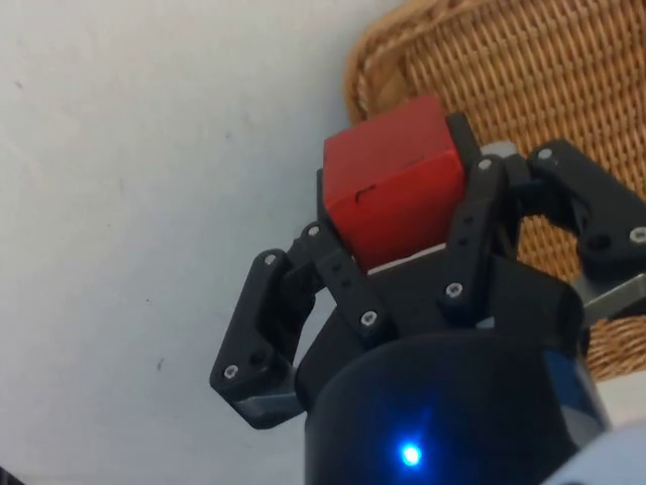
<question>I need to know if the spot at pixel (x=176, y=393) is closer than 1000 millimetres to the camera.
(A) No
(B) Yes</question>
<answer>B</answer>
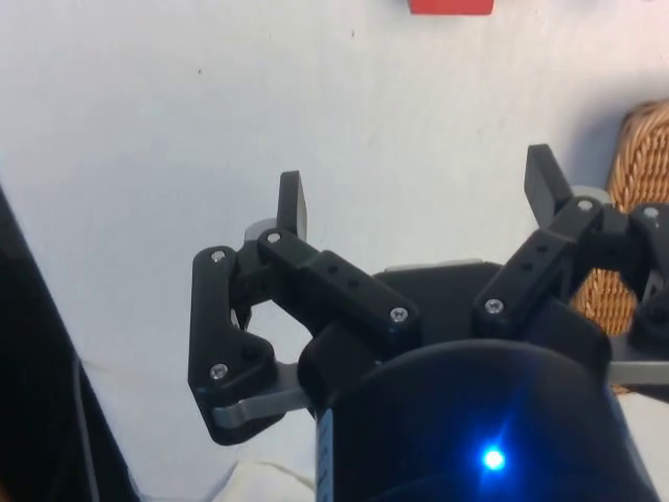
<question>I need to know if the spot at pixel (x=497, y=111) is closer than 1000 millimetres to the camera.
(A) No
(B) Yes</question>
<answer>B</answer>
